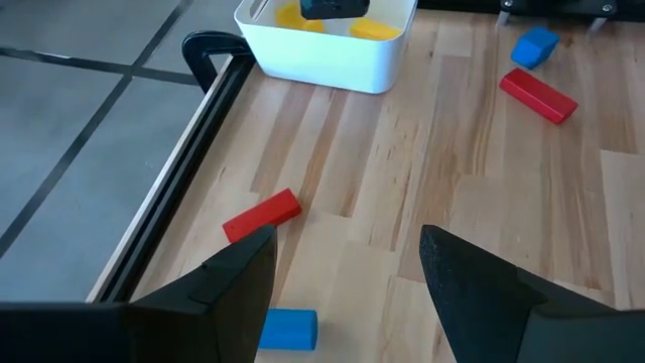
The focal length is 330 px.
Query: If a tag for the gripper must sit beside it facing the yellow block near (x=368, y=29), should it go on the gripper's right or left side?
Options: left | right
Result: right
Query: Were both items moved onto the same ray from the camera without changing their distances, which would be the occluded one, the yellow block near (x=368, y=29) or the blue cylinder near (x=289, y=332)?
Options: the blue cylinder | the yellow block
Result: the yellow block
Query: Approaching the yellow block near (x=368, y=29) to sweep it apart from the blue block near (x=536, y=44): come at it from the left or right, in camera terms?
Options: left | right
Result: right
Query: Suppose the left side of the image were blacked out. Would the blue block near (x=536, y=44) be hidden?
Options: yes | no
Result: no
